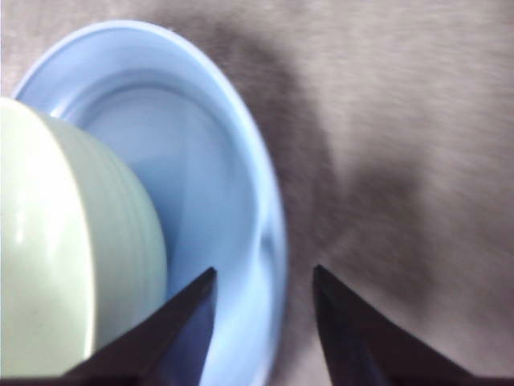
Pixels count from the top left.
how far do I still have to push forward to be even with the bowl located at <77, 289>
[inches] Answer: Around 1.7 in to go.
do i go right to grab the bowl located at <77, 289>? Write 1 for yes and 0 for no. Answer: 0
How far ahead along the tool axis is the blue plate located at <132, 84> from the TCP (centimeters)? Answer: 8.5 cm or so.
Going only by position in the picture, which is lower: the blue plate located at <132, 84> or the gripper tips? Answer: The gripper tips are lower in the picture.
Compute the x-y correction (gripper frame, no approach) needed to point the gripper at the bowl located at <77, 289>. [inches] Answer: The alignment correction needed for the bowl located at <77, 289> in the end effector's frame is 3.5 in to the left and 1.4 in down.
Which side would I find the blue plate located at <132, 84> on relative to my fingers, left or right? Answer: The answer is left.
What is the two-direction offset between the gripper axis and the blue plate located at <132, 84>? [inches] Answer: The gripper should go 2.6 in to the left and 2.2 in up.
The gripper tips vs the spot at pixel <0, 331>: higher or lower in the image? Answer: The gripper tips are higher in the image.
